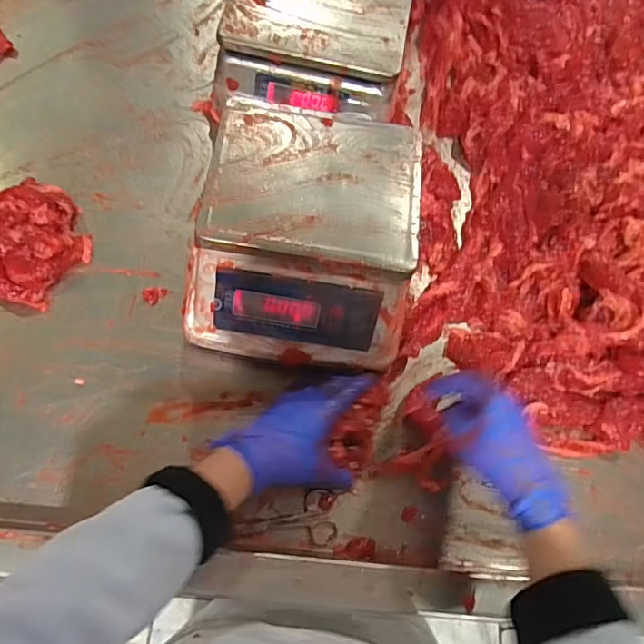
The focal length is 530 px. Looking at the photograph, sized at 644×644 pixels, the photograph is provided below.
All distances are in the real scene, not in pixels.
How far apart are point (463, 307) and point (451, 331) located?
35mm

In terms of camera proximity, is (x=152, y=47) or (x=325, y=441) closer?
(x=325, y=441)

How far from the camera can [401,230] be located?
0.508 m

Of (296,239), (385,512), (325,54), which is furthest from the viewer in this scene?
(325,54)

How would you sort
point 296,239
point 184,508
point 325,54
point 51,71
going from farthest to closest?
1. point 51,71
2. point 325,54
3. point 296,239
4. point 184,508

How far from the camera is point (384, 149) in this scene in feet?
1.767

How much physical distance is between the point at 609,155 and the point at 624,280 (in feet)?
0.572

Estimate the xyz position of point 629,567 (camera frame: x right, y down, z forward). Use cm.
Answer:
(31.5, 25.1, 55.6)

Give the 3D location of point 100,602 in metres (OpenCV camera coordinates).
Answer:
(-0.138, 0.174, 0.326)

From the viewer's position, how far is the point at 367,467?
55.7 centimetres

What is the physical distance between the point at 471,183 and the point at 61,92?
56.4 centimetres

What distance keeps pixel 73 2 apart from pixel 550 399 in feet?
2.788

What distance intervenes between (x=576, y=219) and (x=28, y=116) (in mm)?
698

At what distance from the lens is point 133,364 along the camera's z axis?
569 millimetres

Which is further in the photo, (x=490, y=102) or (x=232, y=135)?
(x=490, y=102)

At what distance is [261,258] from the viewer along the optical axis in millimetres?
498

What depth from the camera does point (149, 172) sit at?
0.673 meters

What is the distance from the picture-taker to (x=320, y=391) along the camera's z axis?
0.546 metres

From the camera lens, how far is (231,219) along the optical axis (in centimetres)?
48.7

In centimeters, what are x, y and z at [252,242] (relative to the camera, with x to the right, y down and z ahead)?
(-6.5, -7.3, 48.7)

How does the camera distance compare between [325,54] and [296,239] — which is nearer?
[296,239]

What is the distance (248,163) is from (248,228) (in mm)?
73

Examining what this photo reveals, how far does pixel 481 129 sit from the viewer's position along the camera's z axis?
2.364 ft
